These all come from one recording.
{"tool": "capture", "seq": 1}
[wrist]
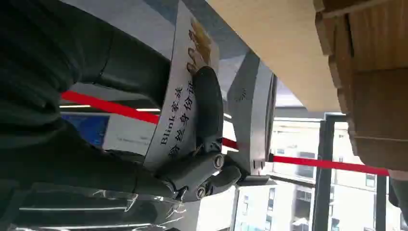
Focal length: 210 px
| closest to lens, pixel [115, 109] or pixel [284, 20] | Pixel [284, 20]. |
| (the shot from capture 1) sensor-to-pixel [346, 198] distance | 8.5 feet. |
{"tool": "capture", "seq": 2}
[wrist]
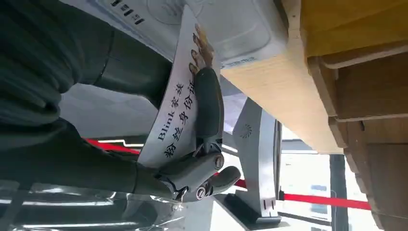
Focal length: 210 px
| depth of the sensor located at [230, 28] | 0.4 feet. |
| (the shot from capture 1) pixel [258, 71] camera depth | 4.1 feet. |
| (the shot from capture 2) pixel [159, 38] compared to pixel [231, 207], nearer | Pixel [159, 38]. |
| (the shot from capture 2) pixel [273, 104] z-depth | 0.9 feet. |
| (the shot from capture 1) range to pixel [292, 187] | 10.0 feet. |
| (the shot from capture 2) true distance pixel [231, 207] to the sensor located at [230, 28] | 3.5 feet. |
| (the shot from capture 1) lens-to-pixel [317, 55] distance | 0.9 feet. |
